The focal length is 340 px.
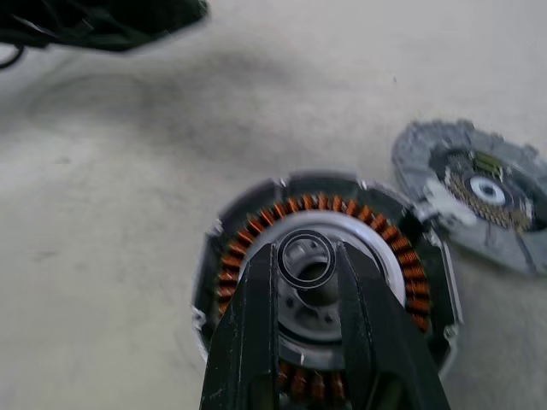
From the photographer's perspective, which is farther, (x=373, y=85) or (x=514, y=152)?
(x=373, y=85)

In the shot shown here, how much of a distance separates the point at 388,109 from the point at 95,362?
19.2 cm

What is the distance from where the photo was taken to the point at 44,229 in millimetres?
162

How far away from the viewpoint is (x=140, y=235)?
15.7 cm

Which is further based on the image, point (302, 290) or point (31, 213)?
point (31, 213)

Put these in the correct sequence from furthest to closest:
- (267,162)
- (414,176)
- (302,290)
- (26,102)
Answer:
(26,102) > (267,162) > (414,176) > (302,290)

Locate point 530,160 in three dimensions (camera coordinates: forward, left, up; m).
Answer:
(0.163, -0.128, 0.022)

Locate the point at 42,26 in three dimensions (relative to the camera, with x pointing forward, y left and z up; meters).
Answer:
(0.138, 0.094, 0.074)

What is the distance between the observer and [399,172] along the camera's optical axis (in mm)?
141

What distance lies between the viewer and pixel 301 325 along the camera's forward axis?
0.330ft

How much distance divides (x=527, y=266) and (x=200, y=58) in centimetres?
22.5

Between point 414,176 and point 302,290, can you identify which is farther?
point 414,176

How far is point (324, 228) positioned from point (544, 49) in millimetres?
230

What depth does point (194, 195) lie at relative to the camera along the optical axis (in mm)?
168

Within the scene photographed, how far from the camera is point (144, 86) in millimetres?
223

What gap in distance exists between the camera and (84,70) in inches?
9.46

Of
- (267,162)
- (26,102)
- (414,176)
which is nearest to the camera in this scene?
(414,176)

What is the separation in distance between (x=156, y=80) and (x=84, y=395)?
7.34 inches

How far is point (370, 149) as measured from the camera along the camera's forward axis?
0.591 ft

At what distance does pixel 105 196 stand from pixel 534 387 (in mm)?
195

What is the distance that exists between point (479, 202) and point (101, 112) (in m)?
0.215

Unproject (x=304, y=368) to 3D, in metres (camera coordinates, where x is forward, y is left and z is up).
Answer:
(0.094, -0.010, -0.046)

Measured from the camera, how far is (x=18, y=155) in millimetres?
194
